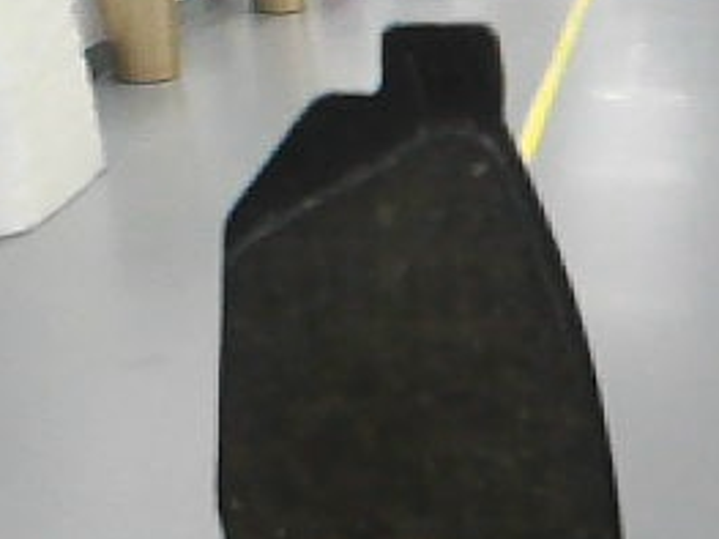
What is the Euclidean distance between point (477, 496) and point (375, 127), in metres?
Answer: 0.035
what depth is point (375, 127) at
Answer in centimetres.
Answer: 12.3
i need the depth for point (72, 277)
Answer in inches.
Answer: 127.3
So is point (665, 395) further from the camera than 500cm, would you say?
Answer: No
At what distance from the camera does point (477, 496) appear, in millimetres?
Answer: 117
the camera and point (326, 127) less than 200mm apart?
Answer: Yes
